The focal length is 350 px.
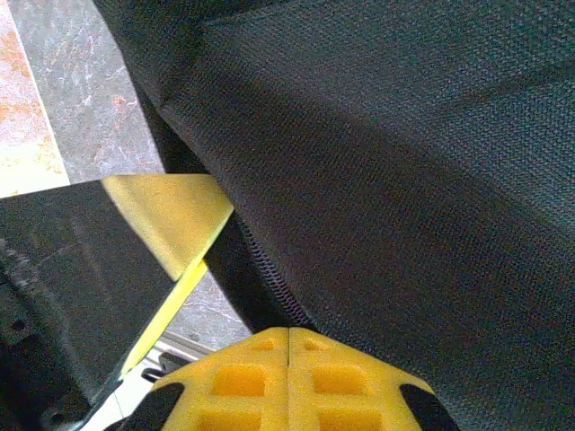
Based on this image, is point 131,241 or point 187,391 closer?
point 187,391

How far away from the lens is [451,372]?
9.4 cm

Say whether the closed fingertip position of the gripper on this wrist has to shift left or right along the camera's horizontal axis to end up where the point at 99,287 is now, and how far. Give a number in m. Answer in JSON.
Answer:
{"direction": "left", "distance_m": 0.046}

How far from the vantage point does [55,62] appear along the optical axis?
1.273ft

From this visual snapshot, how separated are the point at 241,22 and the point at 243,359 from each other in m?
0.087

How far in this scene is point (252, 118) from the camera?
3.99 inches

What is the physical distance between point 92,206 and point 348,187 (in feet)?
0.222

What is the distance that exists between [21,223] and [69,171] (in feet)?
1.447

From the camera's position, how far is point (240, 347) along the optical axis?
7.8cm

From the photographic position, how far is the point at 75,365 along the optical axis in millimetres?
76

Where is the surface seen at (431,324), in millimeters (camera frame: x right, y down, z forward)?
(39, 31, 96)

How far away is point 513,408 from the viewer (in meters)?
0.090

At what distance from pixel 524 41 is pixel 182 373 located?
10.0 cm

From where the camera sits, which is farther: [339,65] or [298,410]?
[339,65]

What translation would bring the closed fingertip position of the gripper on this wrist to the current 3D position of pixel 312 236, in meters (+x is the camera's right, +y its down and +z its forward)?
(0.006, -0.028, 0.006)

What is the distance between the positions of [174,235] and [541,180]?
92 mm

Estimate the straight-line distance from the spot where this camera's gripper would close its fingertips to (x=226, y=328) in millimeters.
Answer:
286

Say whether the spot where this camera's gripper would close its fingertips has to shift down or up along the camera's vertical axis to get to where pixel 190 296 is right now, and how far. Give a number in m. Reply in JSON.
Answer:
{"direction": "down", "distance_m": 0.056}

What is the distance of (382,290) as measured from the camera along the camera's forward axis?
9.8 cm

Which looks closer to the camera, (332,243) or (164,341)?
(332,243)

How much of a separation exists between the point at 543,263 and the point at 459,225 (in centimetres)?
2.1

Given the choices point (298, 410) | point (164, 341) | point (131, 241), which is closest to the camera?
point (298, 410)

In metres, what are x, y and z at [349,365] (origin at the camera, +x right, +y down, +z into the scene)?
(0.012, 0.031, 0.071)

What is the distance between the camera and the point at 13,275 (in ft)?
0.254

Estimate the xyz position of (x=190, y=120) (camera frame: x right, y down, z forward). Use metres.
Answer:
(-0.030, -0.028, 0.105)

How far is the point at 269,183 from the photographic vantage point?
10.0cm

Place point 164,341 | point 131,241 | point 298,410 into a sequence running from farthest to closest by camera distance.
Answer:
point 164,341 > point 131,241 > point 298,410
